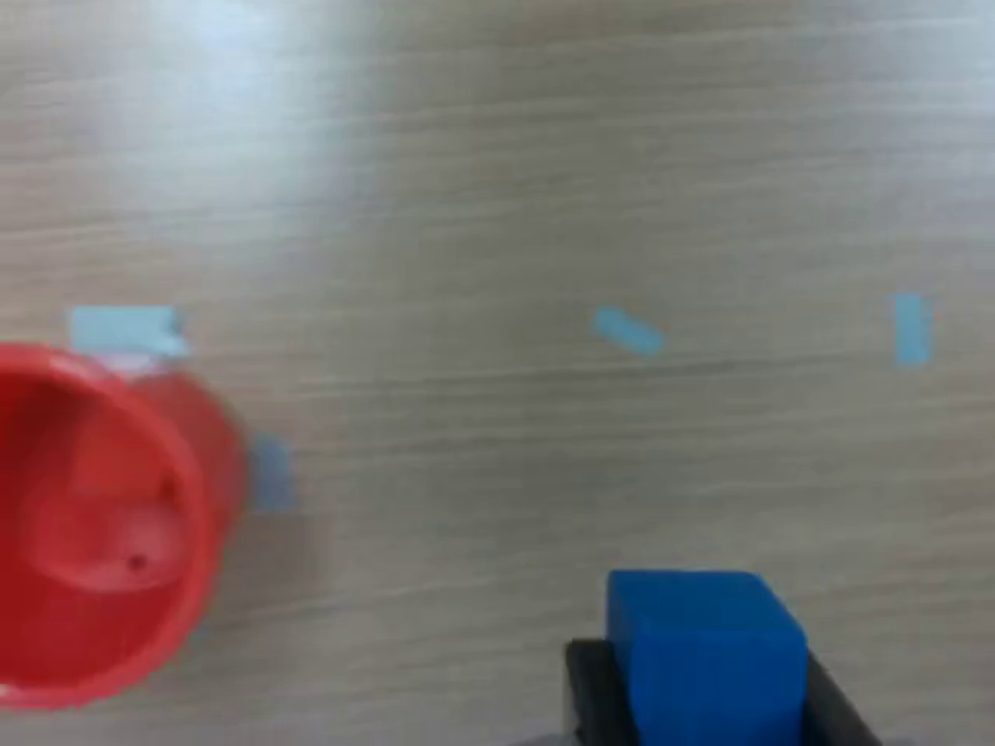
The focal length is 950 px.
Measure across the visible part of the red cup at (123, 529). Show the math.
Real size ≈ 8.1 cm
Edge pixels: (123, 373), (123, 689)
Apparent size = 689 - 373 = 316 px
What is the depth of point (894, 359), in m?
0.316
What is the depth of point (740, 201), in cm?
30.6
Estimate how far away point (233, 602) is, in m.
0.320
